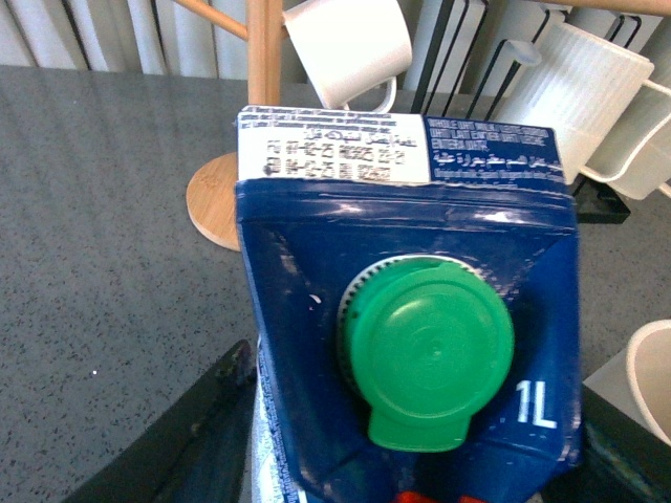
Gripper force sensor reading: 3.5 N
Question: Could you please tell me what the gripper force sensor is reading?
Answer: The gripper force sensor is reading 3.5 N.

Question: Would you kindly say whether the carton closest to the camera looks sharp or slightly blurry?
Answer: Slightly blurry

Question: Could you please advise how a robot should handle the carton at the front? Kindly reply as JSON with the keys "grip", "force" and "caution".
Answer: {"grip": "hold it by opposite sides of the body", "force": "gentle but firm", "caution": "keep it upright and avoid squeezing hard, as it may contain liquid"}

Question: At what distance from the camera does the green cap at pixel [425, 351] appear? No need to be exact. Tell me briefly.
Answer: It's roughly 65 millimetres from the lens.

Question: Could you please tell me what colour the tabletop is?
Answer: Dark grey

